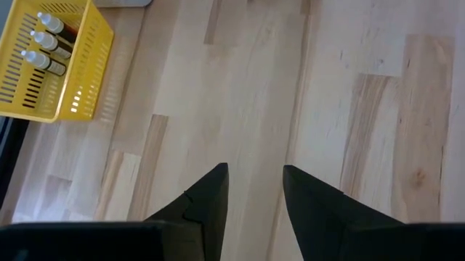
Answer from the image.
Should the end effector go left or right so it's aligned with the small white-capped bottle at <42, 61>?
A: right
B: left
B: left
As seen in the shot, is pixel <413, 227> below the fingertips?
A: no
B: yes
B: yes
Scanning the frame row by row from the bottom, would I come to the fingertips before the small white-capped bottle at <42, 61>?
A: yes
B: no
A: yes
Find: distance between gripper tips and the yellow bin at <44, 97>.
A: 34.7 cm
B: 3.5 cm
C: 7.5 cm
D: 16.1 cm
A: 34.7 cm
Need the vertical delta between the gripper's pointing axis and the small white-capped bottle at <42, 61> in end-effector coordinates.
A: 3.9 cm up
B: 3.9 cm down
A: 3.9 cm up
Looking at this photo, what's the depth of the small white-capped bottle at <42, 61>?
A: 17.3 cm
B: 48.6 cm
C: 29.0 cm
C: 29.0 cm
